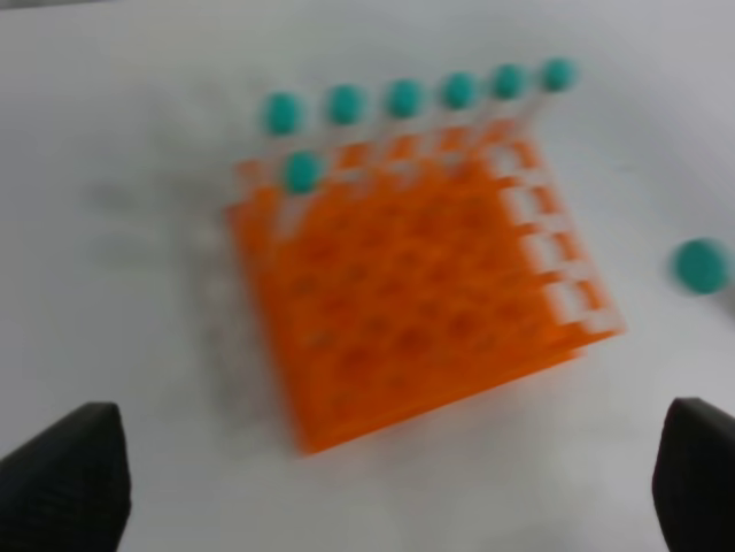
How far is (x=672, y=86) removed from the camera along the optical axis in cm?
60.3

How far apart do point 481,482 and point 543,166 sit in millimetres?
244

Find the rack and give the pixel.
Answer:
(414, 289)

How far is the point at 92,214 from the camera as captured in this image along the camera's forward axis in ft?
1.25

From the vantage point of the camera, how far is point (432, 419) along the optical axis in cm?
39.3

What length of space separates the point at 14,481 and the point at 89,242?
0.29 m

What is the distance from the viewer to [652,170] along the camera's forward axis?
1.792ft

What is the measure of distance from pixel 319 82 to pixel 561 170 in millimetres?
187

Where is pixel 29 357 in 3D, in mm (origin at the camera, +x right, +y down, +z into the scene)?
(-165, 37, 336)

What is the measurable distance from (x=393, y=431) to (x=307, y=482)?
0.06m

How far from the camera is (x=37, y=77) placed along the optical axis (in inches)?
16.71

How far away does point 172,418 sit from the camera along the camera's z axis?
13.46 inches

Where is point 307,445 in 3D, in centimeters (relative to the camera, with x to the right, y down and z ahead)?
(-3.4, 8.5, 35.7)

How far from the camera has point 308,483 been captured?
0.35 m

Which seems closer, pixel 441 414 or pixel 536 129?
pixel 441 414

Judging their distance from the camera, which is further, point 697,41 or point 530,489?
point 697,41

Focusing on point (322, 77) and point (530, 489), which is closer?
point (530, 489)

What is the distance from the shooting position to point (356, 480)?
1.184 ft
